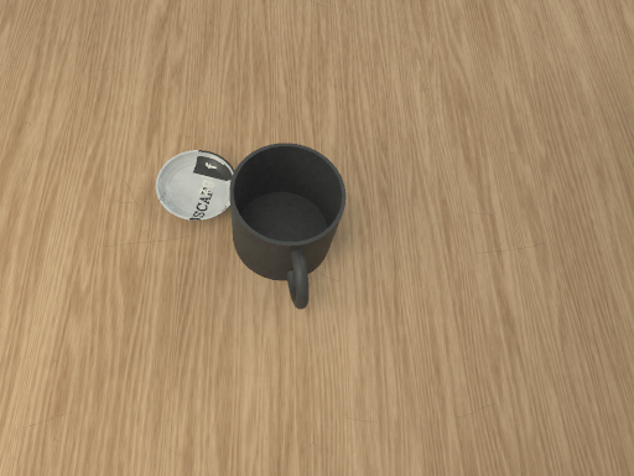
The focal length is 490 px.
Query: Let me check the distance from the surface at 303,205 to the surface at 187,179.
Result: Roughly 10.8 cm
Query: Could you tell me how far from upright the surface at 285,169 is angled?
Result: Roughly 0 deg
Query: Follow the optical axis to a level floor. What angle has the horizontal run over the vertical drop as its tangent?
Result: Roughly 25 deg
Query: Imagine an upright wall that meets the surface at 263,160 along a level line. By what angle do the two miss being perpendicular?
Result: Roughly 90 deg
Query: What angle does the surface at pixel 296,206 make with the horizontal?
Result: Roughly 0 deg
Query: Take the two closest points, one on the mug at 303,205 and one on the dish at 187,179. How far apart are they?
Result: Roughly 0.7 cm
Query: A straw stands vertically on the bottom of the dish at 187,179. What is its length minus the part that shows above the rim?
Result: Roughly 0.8 cm
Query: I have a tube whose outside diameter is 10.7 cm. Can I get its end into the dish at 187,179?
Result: No
